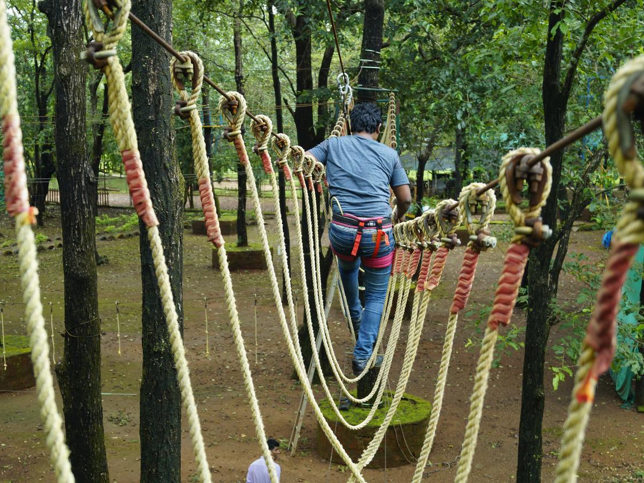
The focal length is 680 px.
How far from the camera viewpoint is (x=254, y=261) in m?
13.0

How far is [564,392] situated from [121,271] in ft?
26.9

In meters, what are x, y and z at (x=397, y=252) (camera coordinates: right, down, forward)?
(0.48, 0.07, 4.31)

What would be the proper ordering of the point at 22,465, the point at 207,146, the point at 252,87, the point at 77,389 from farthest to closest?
the point at 252,87
the point at 207,146
the point at 22,465
the point at 77,389

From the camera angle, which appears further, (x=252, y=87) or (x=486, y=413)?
(x=252, y=87)

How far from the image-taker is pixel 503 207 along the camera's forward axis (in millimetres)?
18805

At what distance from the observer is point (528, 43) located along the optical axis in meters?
4.85

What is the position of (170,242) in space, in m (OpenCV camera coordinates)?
(-0.76, 0.01, 3.43)

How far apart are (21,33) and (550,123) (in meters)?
10.6

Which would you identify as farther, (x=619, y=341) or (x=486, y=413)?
(x=486, y=413)

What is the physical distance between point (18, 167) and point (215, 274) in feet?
38.9

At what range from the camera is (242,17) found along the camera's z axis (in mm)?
10224

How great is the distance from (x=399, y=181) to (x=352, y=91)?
110 inches

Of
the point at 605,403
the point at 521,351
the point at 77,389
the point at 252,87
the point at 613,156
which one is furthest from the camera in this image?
the point at 252,87

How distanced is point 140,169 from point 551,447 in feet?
20.1

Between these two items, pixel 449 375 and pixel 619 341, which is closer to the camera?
pixel 619 341

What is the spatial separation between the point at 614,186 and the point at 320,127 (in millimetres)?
4445

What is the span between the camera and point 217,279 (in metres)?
12.2

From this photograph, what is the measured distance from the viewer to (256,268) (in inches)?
513

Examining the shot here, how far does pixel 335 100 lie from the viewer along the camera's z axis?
8.14 meters

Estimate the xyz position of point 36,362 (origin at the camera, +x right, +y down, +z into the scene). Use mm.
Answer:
(-387, 164, 916)

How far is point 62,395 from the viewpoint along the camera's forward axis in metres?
4.41

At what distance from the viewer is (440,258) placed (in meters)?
2.17
